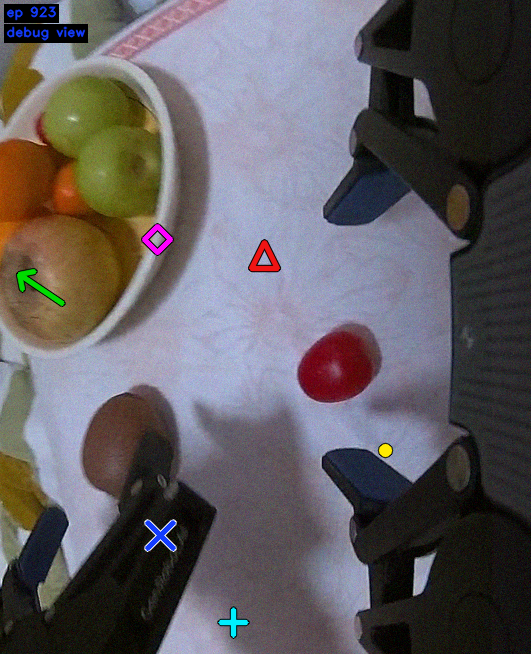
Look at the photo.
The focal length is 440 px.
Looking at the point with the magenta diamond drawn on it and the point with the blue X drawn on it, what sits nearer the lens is the point with the blue X drawn on it.
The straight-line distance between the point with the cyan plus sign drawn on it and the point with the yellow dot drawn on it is 6.1 in.
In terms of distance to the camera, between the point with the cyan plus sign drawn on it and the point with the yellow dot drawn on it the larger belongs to the point with the cyan plus sign drawn on it.
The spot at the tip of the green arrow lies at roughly 8.3 in from the camera.
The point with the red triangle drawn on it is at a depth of 8.9 in.
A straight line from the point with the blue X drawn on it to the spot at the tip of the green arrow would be 6.3 in long.
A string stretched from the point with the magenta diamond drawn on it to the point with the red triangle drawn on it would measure 2.2 in.
